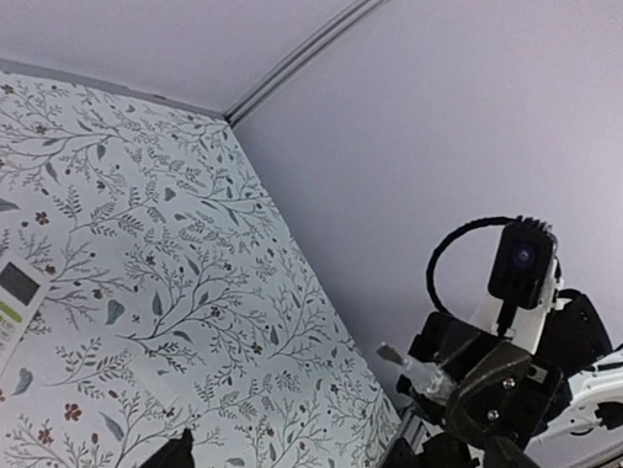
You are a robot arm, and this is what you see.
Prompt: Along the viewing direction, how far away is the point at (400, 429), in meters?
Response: That's 0.702 m.

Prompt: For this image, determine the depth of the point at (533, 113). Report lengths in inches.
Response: It's 26.1 in away.

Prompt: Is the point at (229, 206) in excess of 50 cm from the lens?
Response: yes

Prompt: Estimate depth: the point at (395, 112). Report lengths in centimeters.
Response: 77.6 cm.

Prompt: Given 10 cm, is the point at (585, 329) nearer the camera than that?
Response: no

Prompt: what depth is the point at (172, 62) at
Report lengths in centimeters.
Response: 66.0 cm, roughly.

